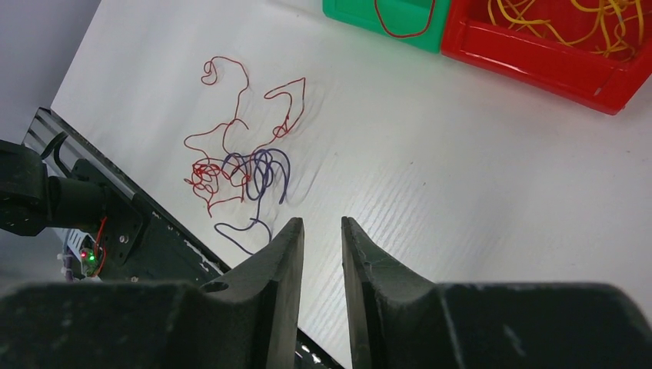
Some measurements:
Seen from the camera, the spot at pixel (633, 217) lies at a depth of 20.5 cm.
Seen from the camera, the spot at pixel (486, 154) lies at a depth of 25.0 cm.
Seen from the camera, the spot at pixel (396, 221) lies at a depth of 27.1 cm.
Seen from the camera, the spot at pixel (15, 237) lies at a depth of 55.3 cm.
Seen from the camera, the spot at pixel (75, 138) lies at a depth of 52.8 cm.
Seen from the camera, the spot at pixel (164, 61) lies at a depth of 45.6 cm.
